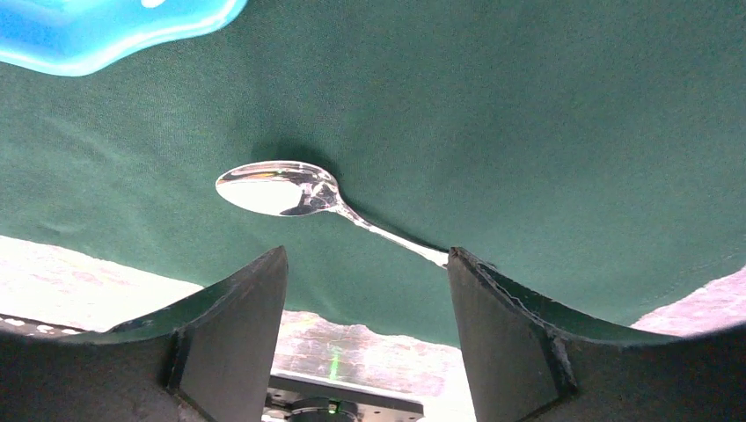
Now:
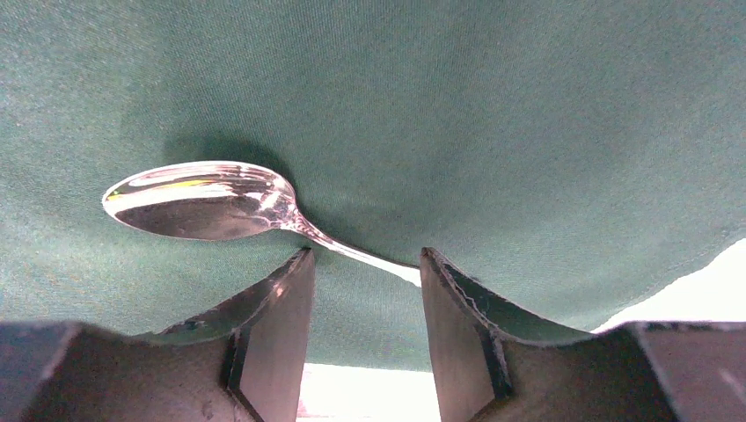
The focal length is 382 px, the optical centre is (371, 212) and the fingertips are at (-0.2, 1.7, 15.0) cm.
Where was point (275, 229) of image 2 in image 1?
[324, 211]
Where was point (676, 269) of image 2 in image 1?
[701, 271]
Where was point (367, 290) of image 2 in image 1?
[398, 266]
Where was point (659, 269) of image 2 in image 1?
[681, 269]
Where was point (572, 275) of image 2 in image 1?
[587, 268]
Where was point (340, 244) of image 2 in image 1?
[374, 225]
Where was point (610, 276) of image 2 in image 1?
[627, 273]
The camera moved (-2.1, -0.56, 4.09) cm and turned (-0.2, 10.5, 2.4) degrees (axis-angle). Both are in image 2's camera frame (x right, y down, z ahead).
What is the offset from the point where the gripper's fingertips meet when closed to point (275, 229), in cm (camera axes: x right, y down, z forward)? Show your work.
Same point in image 1: (324, 211)
Lens distortion: small
Without the rotation = (324, 211) rotated by (0.2, -10.5, -2.4) degrees = (250, 213)
Parallax in x = 250 − 275 = -25 px
Pixels from centre = 250 − 371 = -121 px
Depth = (focal length × move right − pixels from centre × move ahead) / parallax = (382 × (-2.1) − (-121) × 4.09) / (-25) = (-802.2 − (-494.89)) / (-25) = -307.31 / (-25) = 12.3 cm
Right of the camera = (x − centre x) × depth / focal length = (275 − 371) × 12.3 / 382 = -3.1 cm
Down from the camera = (y − centre y) × depth / focal length = (229 − 212) × 12.3 / 382 = 0.5 cm
Offset = (right, down, depth) − fingertips = (-3.1, 0.5, 12.3) − (-0.2, 1.7, 15.0) = (-2.9, -1.2, -2.7) cm
Between the fingers? no
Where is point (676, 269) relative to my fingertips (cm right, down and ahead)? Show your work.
Same point in image 1: (701, 271)
Lens distortion: small
Without the rotation = (701, 271) rotated by (0.2, -10.5, -2.4) degrees = (596, 252)
Parallax in x = 596 − 676 = -80 px
Pixels from centre = 596 − 371 = 225 px
Depth = (focal length × move right − pixels from centre × move ahead) / parallax = (382 × (-2.1) − 225 × 4.09) / (-80) = (-802.2 − 920.25) / (-80) = -1722.45 / (-80) = 21.5 cm
Right of the camera ≈ 17.5 cm
Down from the camera ≈ 3.3 cm
Offset = (right, down, depth) − fingertips = (17.5, 3.3, 21.5) − (-0.2, 1.7, 15.0) = (17.7, 1.6, 6.5) cm
Between the fingers? no
